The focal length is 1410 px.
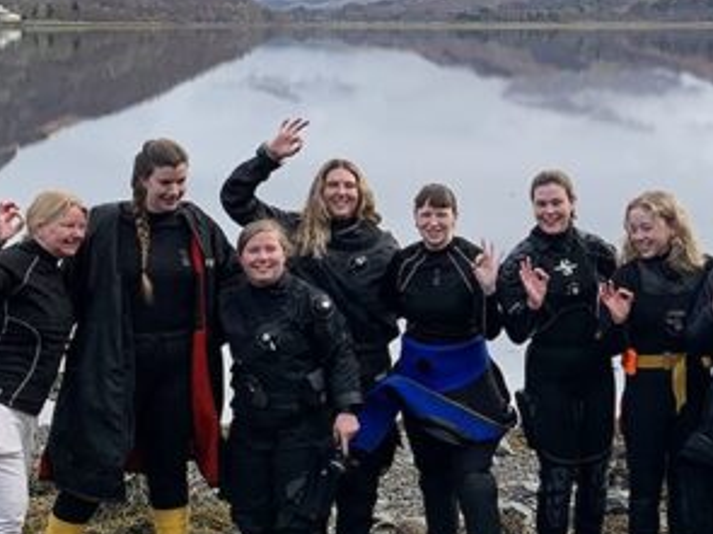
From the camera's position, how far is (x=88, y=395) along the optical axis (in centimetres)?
845

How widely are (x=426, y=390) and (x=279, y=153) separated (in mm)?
1824

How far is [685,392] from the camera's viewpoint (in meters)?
9.03

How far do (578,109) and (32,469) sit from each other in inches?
2098

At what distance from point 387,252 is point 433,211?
0.46m

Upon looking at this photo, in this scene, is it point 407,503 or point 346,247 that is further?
point 407,503

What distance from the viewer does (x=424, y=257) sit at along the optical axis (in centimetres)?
907

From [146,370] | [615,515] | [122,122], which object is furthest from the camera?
[122,122]

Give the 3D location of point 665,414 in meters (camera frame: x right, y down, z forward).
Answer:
(2.02, 0.97, 9.08)

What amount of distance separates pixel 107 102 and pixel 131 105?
6.51 feet

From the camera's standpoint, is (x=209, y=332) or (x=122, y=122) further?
(x=122, y=122)

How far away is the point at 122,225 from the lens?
28.0 ft

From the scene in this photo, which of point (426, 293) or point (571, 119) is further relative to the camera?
point (571, 119)

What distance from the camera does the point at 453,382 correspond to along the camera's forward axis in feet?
29.8

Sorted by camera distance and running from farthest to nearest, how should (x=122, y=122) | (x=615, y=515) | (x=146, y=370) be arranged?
1. (x=122, y=122)
2. (x=615, y=515)
3. (x=146, y=370)

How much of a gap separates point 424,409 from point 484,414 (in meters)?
0.40

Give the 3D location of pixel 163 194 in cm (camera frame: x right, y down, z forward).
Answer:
(-112, -42, 851)

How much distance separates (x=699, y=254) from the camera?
906cm

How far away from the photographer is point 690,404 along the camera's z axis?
29.6 feet

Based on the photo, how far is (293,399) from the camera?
28.4 feet

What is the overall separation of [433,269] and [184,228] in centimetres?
157

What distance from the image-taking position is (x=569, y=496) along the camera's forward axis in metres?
9.36

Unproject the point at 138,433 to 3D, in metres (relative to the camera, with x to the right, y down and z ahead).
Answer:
(-1.31, 1.01, 8.82)
